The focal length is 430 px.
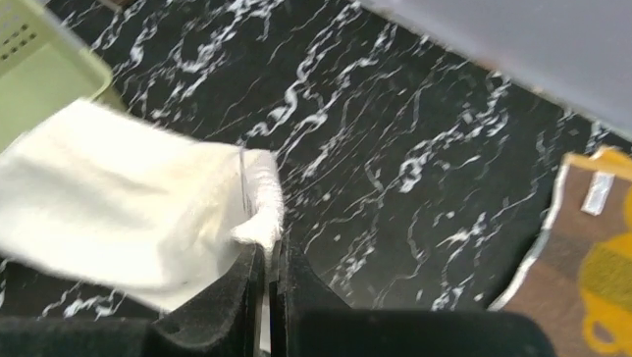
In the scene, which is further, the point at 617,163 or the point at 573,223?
the point at 617,163

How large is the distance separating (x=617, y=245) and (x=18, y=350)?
0.516m

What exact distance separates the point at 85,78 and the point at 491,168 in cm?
51.2

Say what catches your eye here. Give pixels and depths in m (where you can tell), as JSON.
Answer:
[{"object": "towel", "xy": [113, 204]}, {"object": "green basket", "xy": [5, 49], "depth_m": 0.522}]

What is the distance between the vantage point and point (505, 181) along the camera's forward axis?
0.483m

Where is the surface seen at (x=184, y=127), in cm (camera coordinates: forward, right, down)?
(51.8, -16.1, -6.3)

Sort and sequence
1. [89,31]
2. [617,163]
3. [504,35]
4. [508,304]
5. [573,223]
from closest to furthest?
[508,304] → [573,223] → [617,163] → [504,35] → [89,31]

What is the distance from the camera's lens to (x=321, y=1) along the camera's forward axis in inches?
23.29

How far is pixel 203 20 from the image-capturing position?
1.916 feet

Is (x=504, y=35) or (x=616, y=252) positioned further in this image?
(x=504, y=35)

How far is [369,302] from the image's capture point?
17.08 inches

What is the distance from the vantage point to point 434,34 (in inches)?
22.22

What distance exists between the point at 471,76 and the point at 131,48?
0.443m

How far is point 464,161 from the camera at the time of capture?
0.494 metres

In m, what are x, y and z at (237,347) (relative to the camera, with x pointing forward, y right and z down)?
(0.072, -0.014, 0.030)

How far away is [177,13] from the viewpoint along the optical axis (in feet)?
1.933

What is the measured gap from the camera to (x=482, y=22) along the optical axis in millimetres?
527

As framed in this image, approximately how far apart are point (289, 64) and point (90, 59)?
23.3cm
